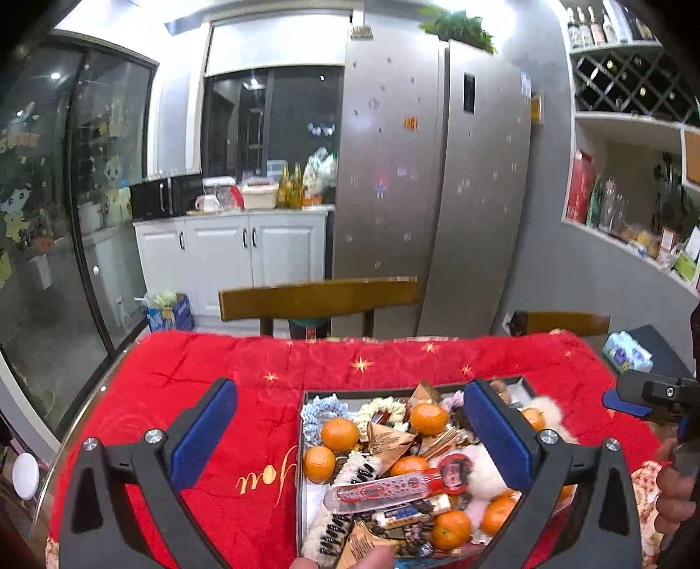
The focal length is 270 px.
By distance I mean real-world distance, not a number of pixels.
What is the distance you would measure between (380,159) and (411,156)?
0.133m

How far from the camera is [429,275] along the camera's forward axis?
1242 mm

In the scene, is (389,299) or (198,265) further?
(198,265)

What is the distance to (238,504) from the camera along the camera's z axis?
7.75 inches

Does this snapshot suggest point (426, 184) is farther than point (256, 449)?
Yes

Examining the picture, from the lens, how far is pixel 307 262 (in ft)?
5.236

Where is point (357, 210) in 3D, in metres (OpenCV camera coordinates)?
(0.037, -0.377, 1.097)

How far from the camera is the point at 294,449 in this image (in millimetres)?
268

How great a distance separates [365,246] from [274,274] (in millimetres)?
696

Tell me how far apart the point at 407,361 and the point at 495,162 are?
3.602ft

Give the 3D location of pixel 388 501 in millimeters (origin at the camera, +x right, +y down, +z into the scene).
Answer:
(33, 167, 173)

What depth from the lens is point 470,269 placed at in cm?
123.3

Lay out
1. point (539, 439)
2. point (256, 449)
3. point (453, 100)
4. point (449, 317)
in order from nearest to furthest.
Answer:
point (539, 439) → point (256, 449) → point (453, 100) → point (449, 317)

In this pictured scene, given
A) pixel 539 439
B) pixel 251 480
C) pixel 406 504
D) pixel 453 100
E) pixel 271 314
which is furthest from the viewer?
pixel 453 100

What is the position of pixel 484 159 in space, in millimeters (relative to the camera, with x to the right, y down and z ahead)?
(614, -631, 986)

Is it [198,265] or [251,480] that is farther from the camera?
[198,265]

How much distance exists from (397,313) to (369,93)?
1038 millimetres

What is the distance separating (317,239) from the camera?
5.062 ft

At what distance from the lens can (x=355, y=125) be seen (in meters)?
0.919

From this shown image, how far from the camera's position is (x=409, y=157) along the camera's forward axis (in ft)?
3.246

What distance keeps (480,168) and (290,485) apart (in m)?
1.287

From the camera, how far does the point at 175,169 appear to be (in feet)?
4.862

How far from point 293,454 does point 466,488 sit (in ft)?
0.616
